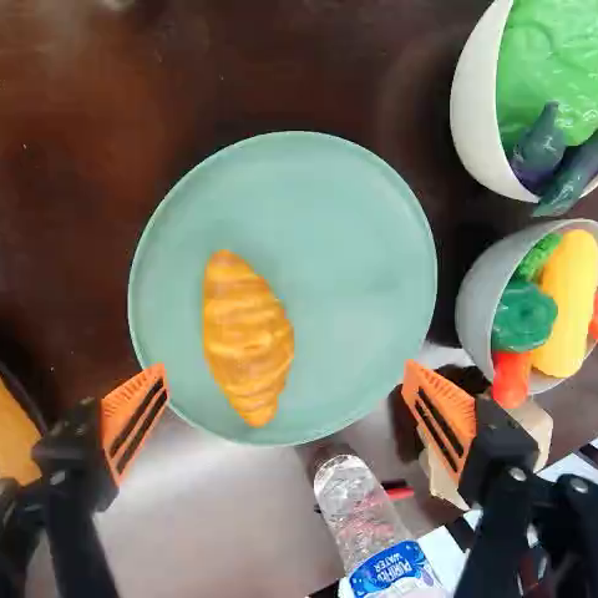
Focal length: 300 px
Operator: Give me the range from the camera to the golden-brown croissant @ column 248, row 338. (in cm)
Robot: 20.2
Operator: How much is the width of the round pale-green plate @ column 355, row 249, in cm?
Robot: 25.0
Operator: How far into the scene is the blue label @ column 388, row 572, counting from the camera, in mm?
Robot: 212
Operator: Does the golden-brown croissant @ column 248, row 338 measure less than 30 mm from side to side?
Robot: No.
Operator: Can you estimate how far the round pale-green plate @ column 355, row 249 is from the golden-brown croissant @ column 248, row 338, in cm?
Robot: 11.8
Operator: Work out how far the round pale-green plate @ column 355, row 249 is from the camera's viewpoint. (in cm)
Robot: 24.9
